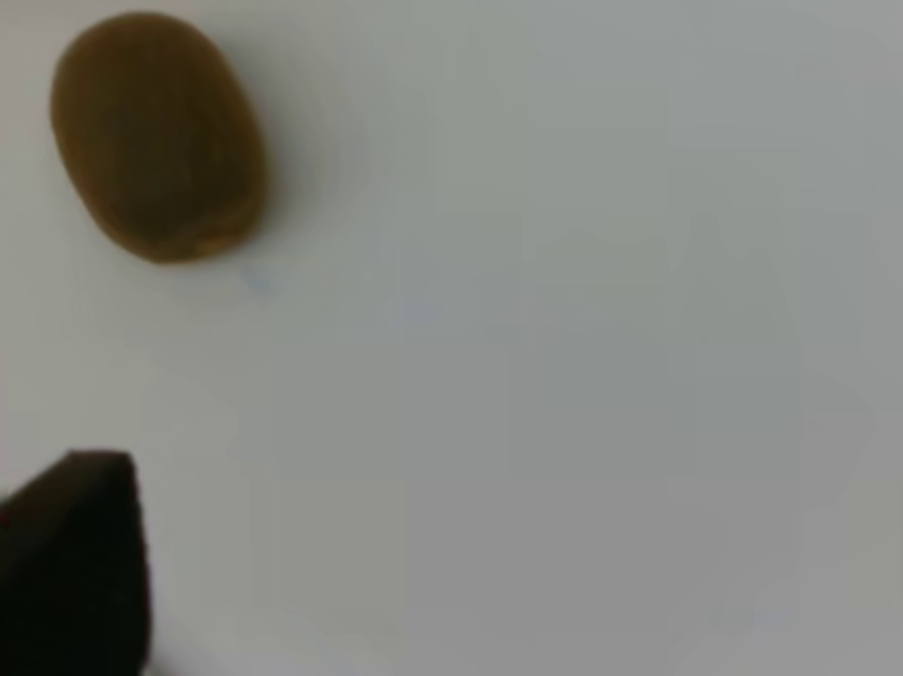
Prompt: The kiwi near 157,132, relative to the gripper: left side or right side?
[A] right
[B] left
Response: [B]

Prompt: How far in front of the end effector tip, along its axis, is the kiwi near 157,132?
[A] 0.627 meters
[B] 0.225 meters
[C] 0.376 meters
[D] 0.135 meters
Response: [B]

